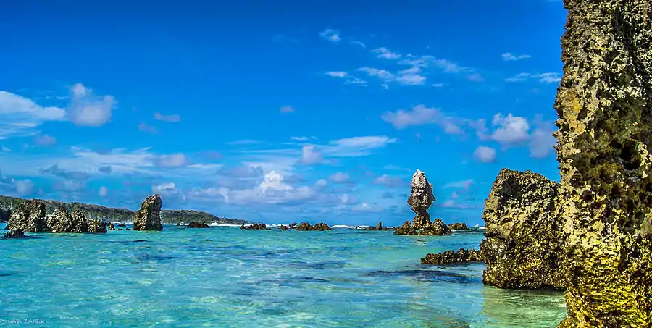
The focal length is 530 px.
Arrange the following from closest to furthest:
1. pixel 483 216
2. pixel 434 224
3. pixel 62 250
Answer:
1. pixel 483 216
2. pixel 62 250
3. pixel 434 224

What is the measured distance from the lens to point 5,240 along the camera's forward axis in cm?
2825

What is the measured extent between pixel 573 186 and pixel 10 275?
13.8 metres

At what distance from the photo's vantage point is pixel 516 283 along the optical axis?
11062 millimetres

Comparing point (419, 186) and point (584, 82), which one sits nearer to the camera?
point (584, 82)

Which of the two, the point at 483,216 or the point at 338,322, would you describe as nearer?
the point at 338,322

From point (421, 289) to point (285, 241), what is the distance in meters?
22.8

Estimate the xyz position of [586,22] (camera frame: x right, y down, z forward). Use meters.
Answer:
(2.73, -1.49, 5.53)

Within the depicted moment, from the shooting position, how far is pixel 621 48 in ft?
17.4

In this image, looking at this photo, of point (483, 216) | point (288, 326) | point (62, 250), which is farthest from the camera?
point (62, 250)

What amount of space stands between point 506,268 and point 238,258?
35.6 ft

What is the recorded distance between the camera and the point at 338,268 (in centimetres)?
1602

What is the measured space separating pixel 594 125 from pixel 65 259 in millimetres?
17414

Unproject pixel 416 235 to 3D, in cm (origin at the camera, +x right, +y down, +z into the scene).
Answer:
(705, 560, 4112)

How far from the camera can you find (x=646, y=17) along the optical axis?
562cm

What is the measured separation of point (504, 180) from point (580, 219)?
6.23 meters

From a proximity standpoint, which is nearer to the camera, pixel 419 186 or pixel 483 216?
pixel 483 216

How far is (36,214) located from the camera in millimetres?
37562

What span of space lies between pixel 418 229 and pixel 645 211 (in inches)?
1523

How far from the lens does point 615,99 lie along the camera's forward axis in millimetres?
5109

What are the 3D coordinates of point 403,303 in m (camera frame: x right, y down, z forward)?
(1.42, 2.55, 9.66)

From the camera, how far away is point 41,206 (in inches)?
1521

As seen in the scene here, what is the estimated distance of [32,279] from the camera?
12.9 m
